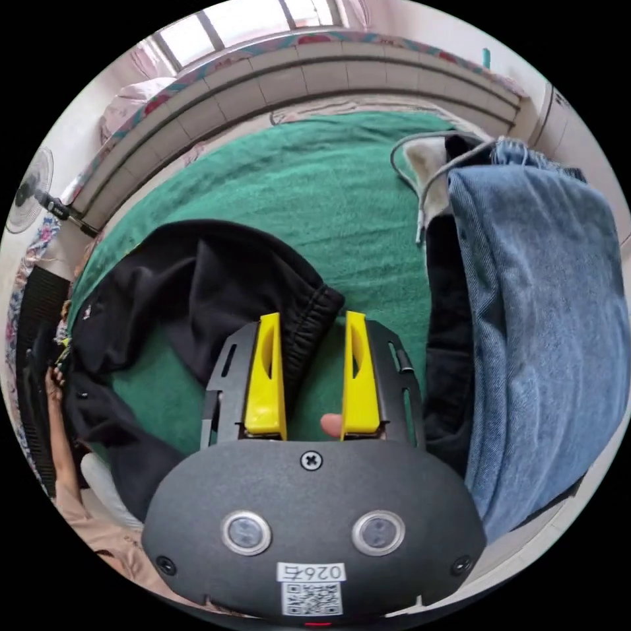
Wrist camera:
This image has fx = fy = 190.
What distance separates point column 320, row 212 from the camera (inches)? 9 in
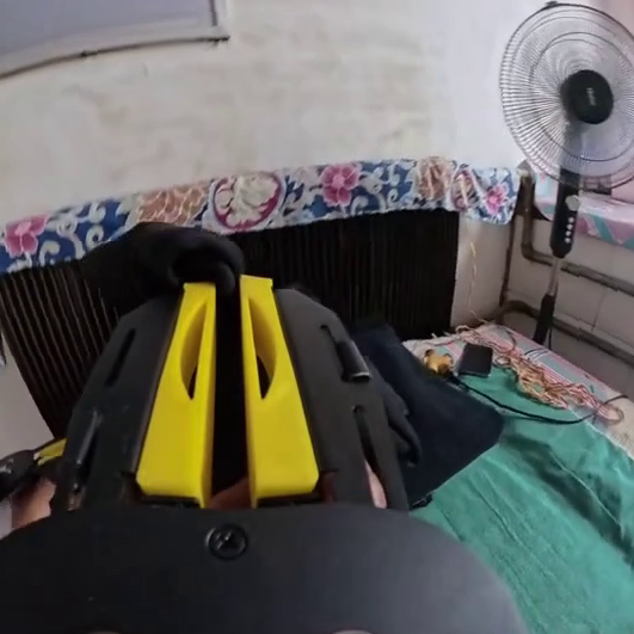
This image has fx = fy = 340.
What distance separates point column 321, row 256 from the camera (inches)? 41 in
